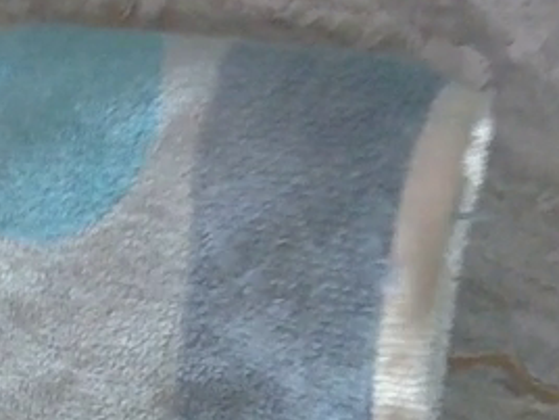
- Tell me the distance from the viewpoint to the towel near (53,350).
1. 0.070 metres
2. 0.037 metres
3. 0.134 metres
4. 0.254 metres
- 3. 0.134 metres
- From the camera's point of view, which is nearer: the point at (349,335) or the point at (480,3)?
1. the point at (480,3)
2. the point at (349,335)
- 2. the point at (349,335)
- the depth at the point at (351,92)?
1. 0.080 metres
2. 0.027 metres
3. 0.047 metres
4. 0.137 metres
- 4. 0.137 metres
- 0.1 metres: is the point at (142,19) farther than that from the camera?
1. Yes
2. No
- 1. Yes
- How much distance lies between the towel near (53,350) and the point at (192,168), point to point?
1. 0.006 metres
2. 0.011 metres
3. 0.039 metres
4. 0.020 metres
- 3. 0.039 metres
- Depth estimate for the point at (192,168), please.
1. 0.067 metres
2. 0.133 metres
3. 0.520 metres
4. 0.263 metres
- 2. 0.133 metres
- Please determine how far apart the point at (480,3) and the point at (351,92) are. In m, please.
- 0.030 metres
